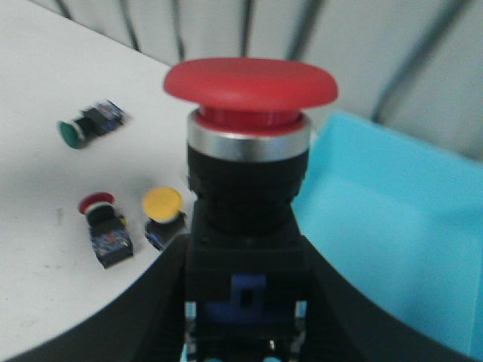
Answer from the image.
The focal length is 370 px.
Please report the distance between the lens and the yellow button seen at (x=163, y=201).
Roughly 37.5 centimeters
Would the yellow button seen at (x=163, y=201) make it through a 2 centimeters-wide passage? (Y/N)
N
